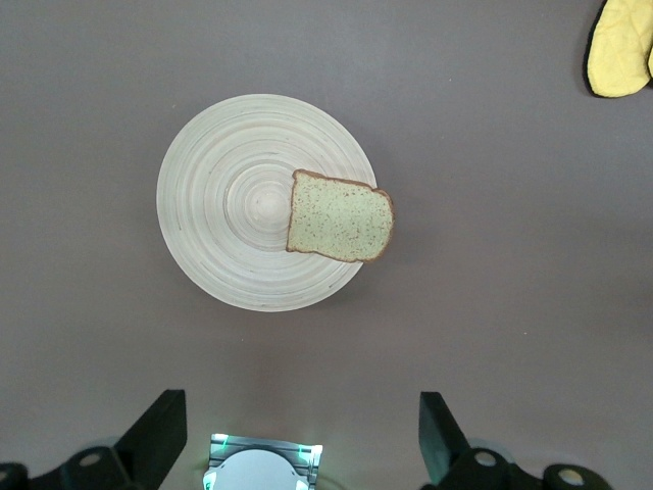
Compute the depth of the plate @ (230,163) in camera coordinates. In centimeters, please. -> Roughly 53.7 cm from the viewpoint.
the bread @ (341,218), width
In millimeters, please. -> About 141 mm, judging by the image.
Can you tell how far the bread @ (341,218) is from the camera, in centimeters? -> Depth: 53.1 cm.
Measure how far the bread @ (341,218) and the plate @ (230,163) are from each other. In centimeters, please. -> That's roughly 16.9 cm.
